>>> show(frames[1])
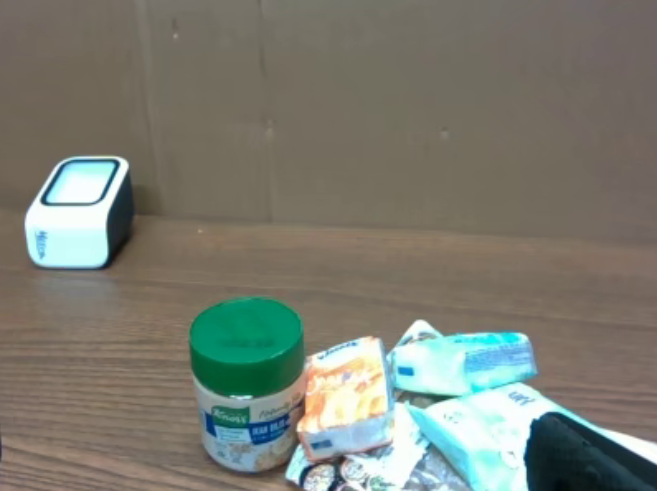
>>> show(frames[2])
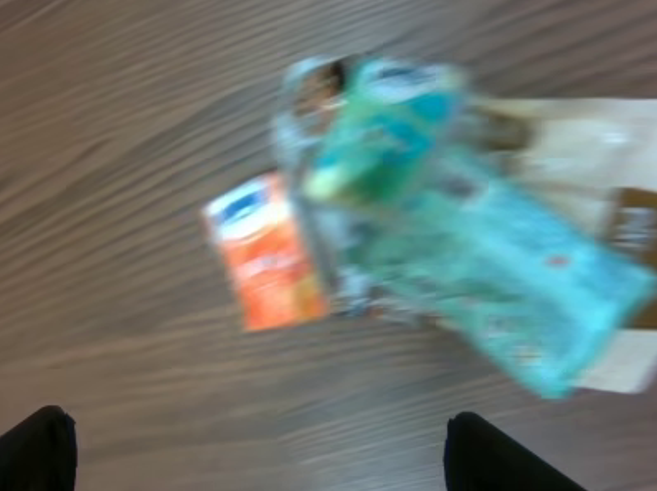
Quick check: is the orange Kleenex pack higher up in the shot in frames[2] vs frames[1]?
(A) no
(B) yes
B
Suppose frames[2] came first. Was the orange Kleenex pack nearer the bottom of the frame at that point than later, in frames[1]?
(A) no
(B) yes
A
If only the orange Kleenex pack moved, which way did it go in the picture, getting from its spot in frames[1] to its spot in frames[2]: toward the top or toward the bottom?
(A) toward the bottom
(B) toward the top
B
